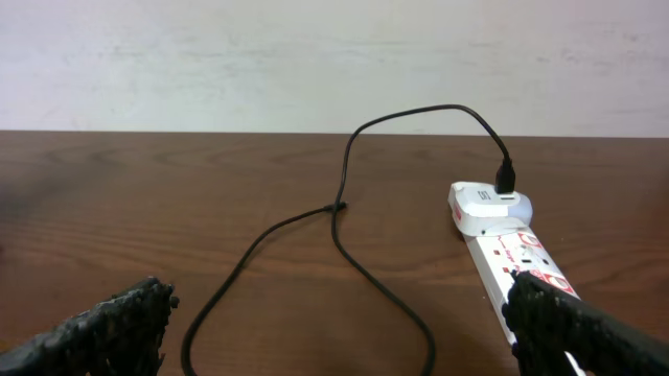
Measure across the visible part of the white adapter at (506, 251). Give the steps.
True size ≈ 6.2 cm
Opposite edges: (476, 267), (536, 237)
Size in pixels = √((536 - 476)² + (267 - 237)²) = 67 px
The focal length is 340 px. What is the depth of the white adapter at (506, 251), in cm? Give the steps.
Depth = focal length · true size / size in pixels = 340 · 6.2 / 67 = 31.5 cm
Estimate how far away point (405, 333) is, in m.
0.266
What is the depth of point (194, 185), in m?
0.473
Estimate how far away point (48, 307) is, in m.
0.304
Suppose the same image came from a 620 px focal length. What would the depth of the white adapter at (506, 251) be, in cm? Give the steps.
Depth = focal length · true size / size in pixels = 620 · 6.2 / 67 = 57.4 cm
